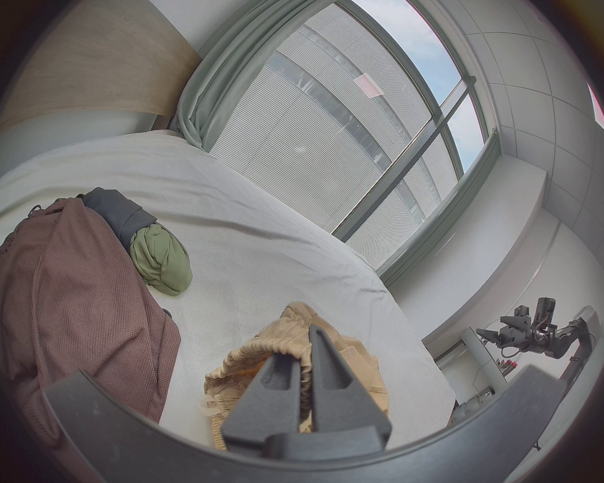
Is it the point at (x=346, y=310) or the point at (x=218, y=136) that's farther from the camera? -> The point at (x=218, y=136), I'd say.
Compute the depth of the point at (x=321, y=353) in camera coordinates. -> The depth is 66 mm.
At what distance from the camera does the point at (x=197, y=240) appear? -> The camera is 339 mm from the point at (x=197, y=240).
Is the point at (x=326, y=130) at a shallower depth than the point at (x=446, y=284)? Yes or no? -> yes
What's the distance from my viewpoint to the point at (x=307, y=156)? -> The point at (x=307, y=156) sits about 1157 mm away.
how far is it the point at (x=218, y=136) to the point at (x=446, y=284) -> Best guess: 2543 mm.
